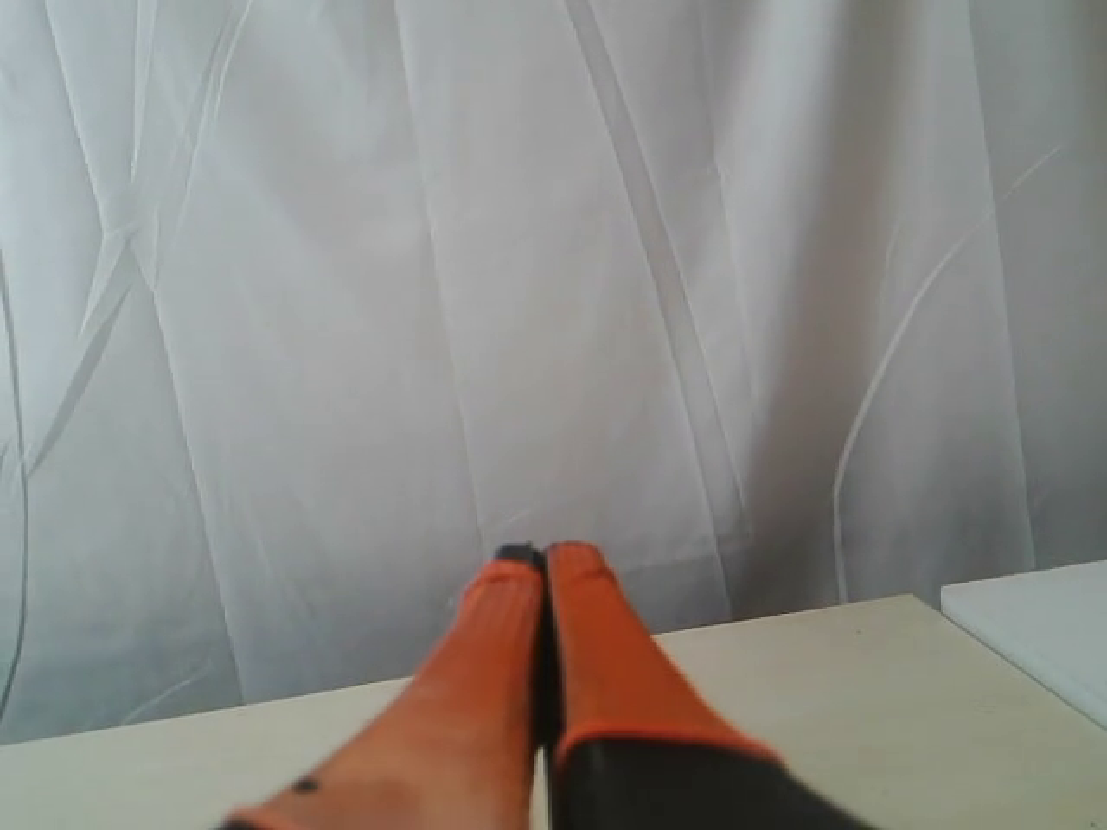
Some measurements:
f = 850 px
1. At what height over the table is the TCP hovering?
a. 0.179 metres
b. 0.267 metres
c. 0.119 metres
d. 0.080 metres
b
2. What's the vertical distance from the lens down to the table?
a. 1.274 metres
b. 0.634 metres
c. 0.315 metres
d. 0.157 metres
c
